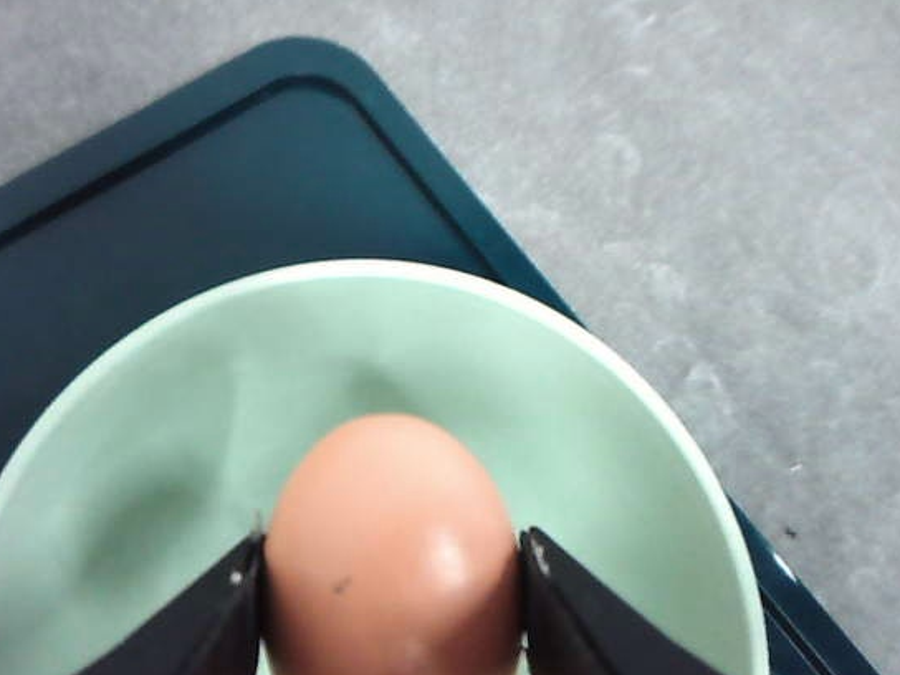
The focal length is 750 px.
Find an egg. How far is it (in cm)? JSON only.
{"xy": [392, 598], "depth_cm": 10.5}
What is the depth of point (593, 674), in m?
0.09
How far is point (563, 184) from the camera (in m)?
0.22
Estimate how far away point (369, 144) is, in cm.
21.5
